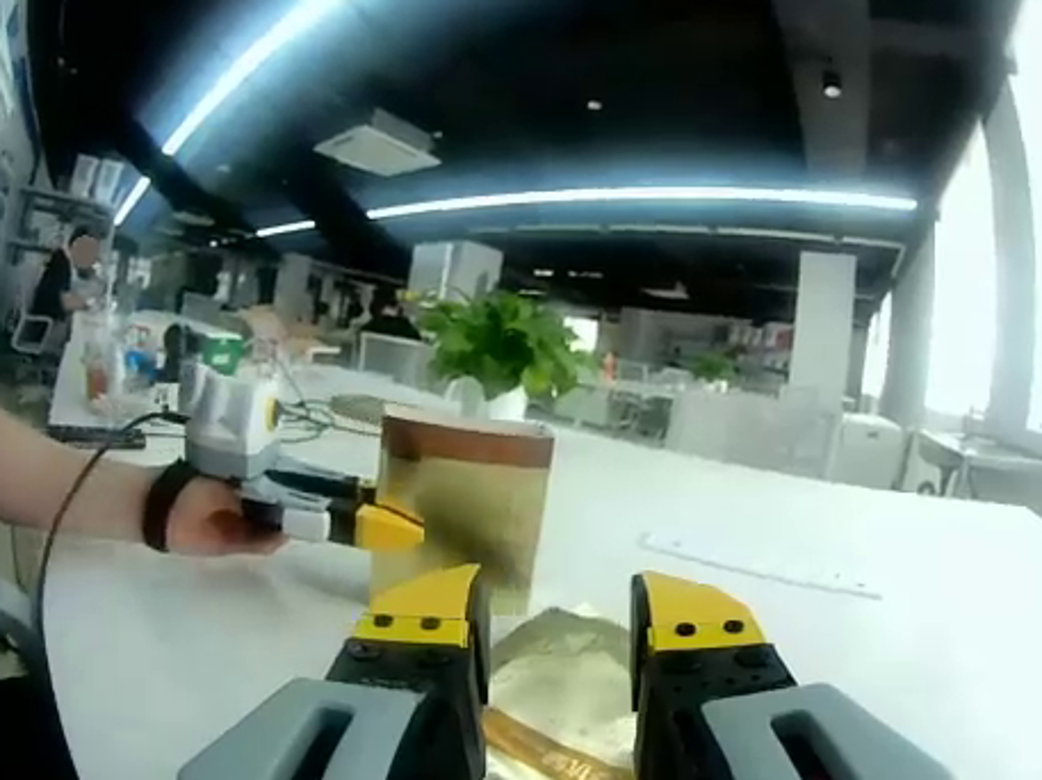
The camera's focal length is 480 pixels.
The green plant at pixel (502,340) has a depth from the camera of 92.9 centimeters.
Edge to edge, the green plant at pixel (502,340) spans 26.9 centimeters.
